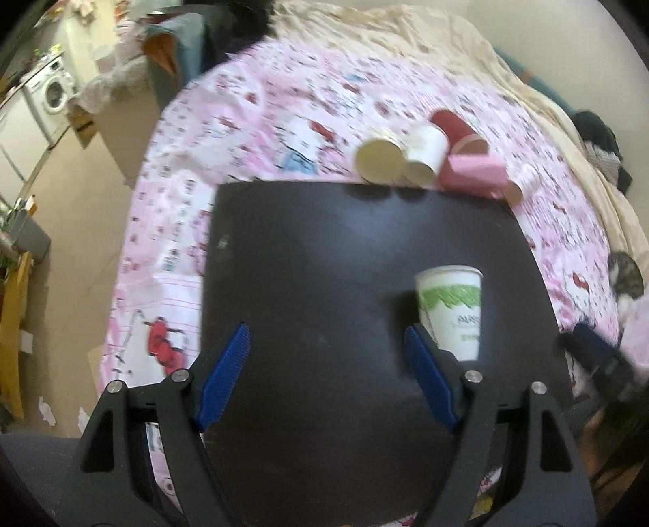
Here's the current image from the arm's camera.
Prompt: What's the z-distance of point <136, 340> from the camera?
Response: 18.8 cm.

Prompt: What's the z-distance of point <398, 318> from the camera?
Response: 24.5 cm.

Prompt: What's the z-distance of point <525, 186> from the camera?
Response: 33.5 cm.

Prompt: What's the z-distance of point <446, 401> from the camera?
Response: 6.2 cm.

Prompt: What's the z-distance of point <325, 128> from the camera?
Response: 36.8 cm.

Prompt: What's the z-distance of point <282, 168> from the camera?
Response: 31.8 cm.

